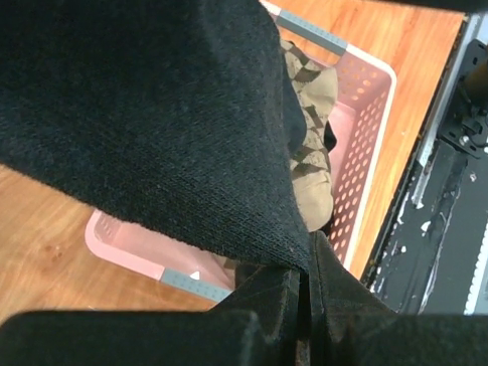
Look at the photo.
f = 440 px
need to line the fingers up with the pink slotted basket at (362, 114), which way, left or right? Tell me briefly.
Right, as far as I can tell.
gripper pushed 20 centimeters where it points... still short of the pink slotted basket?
Yes
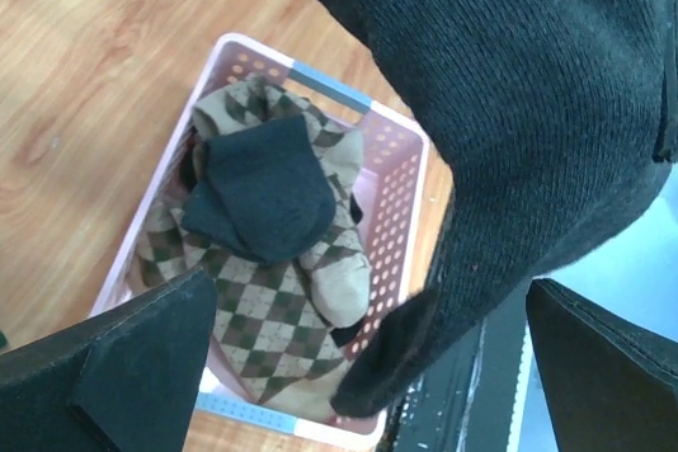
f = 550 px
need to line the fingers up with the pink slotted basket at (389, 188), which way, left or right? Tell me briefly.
Right, as far as I can tell.
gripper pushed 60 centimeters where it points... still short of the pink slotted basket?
No
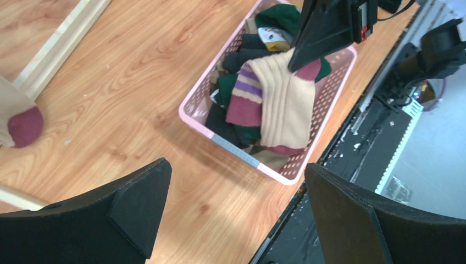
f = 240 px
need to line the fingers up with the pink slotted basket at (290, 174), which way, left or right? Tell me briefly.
Right, as far as I can tell.
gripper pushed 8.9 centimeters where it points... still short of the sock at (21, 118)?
Yes
